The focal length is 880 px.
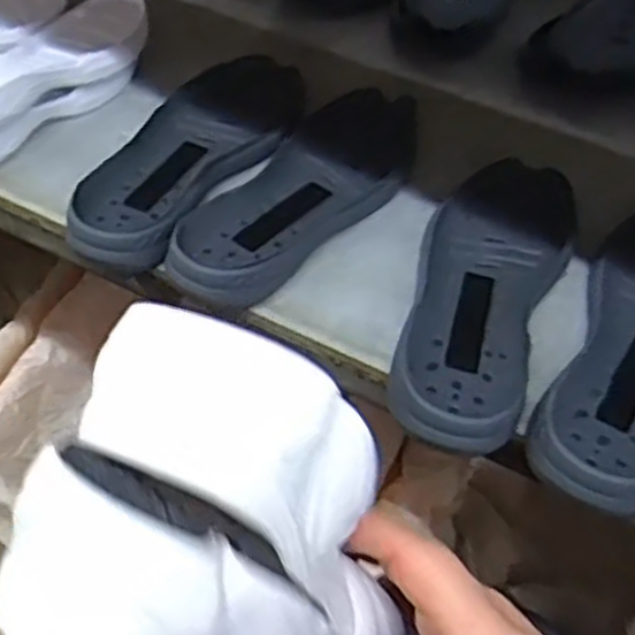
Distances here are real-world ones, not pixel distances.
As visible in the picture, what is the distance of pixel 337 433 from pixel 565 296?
48.7 centimetres

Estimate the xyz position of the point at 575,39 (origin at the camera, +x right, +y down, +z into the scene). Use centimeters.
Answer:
(24.3, -26.3, 88.8)

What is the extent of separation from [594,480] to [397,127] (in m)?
0.372

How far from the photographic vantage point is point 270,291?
67.2 cm

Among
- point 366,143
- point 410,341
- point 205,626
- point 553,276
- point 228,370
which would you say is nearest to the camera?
point 205,626

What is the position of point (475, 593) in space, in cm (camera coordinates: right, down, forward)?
(5.4, 9.4, 30.1)

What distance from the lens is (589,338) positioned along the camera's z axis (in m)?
0.647

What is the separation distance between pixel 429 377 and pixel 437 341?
0.122 ft

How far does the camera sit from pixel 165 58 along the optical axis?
3.279 feet

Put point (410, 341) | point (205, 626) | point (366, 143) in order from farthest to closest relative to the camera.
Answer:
point (366, 143) > point (410, 341) > point (205, 626)

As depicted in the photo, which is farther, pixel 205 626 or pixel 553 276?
pixel 553 276

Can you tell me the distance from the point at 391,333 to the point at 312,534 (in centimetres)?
40.4

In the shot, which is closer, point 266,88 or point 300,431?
point 300,431

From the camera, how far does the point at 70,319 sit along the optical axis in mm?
1145

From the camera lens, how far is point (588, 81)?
2.859 ft

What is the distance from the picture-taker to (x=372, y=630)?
0.328 m

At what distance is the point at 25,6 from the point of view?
846mm

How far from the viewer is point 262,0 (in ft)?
3.146

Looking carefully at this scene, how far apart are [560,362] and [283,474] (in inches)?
16.69

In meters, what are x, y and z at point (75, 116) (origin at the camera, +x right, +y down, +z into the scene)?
(-0.223, -0.184, 0.807)

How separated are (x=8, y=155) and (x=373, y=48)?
38.2 cm

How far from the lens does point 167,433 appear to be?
232 millimetres
